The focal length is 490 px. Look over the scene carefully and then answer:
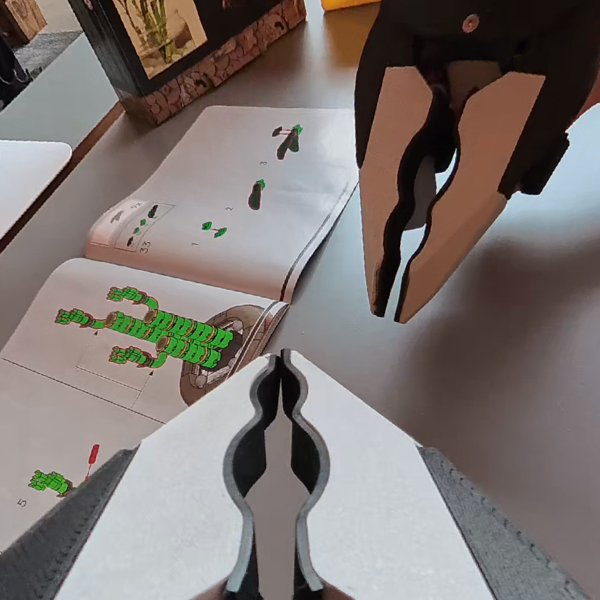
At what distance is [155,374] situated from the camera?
0.282 m

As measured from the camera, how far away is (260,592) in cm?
19.0

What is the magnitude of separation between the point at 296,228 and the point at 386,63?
0.127 m

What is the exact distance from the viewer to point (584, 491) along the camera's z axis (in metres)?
0.195

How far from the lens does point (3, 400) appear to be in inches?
11.66

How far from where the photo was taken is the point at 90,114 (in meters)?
0.531

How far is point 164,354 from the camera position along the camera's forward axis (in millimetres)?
289

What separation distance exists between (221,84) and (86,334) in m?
0.295

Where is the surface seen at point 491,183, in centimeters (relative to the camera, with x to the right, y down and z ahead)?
(7.4, -4.1, 20.7)

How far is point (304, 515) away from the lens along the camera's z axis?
0.249 ft

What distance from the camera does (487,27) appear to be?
0.691ft

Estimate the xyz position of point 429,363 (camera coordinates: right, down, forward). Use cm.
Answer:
(6.6, 3.5, 25.2)

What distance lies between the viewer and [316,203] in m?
0.358

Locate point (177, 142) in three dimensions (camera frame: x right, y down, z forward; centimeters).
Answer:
(-10.7, -12.8, 45.7)
